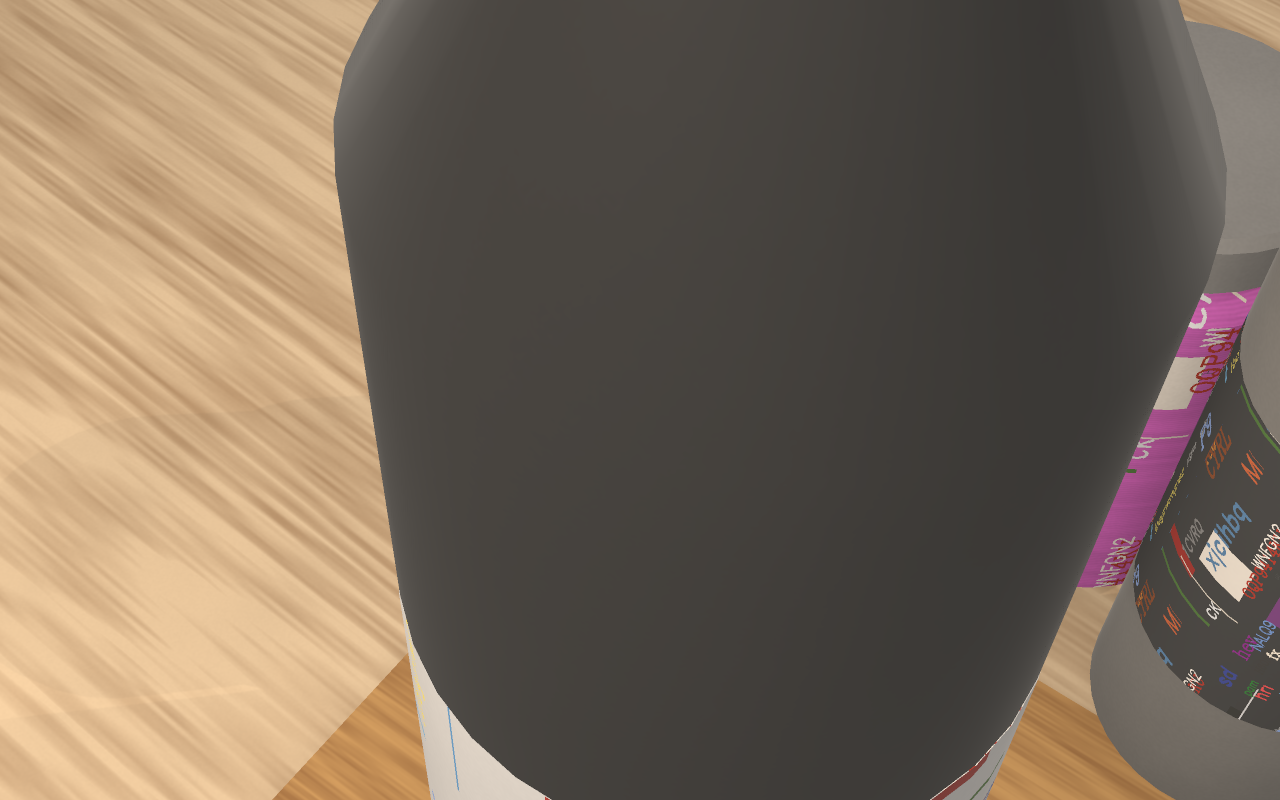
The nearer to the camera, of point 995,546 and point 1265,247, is point 995,546.
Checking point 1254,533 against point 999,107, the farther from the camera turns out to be point 1254,533.
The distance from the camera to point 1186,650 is 35.1cm.
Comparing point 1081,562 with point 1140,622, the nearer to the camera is point 1081,562.
